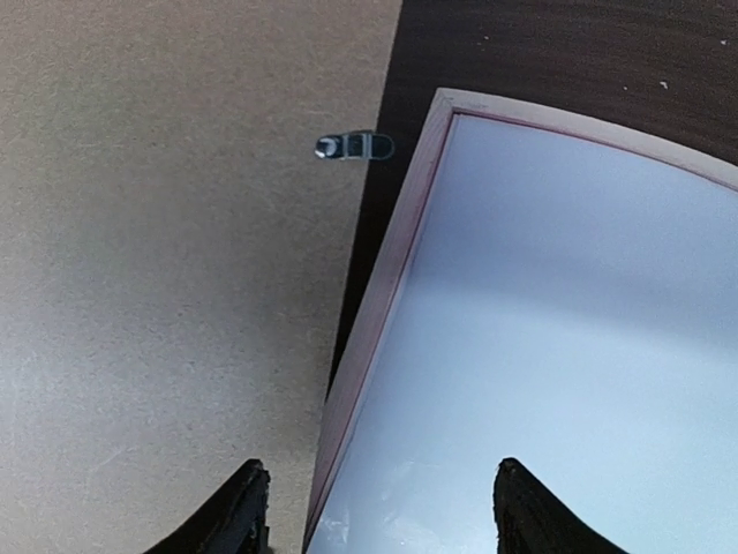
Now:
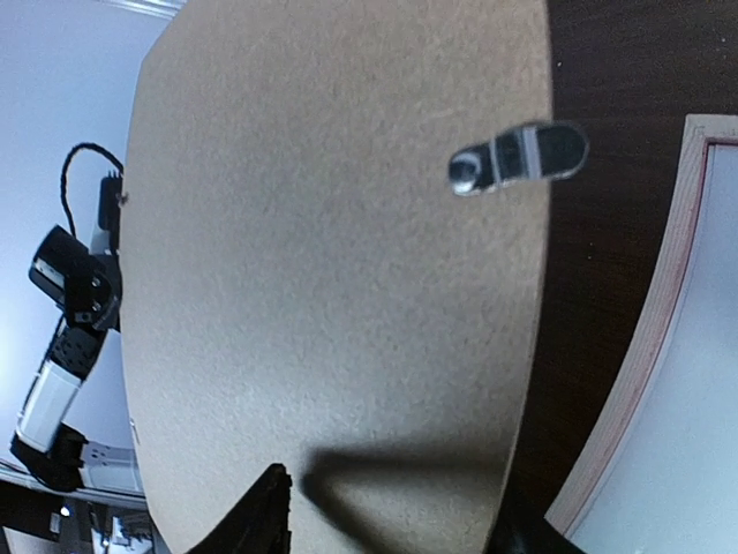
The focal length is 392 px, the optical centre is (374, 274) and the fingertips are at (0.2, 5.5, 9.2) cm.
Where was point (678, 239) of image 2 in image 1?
[417, 185]
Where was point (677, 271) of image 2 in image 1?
[415, 212]
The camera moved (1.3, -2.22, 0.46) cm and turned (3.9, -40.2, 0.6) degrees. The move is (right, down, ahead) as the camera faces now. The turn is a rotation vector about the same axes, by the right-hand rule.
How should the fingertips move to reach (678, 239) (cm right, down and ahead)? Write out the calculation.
Same point in image 1: (417, 185)
Lens distortion: too large to triangulate
Depth by eye ≈ 15.8 cm
Right of the camera ≈ 15.6 cm
Down from the camera ≈ -1.8 cm
From the fingertips = (right, down, depth) - fingertips = (15.6, -1.8, 15.8) - (0.2, 5.5, 9.2) = (15.4, -7.3, 6.6) cm
Between the fingers? no
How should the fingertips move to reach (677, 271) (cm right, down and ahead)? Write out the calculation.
Same point in image 1: (415, 212)
Lens distortion: too large to triangulate
Depth by eye ≈ 15.7 cm
Right of the camera ≈ 15.3 cm
Down from the camera ≈ -0.1 cm
From the fingertips = (right, down, depth) - fingertips = (15.3, -0.1, 15.7) - (0.2, 5.5, 9.2) = (15.1, -5.6, 6.5) cm
Between the fingers? no
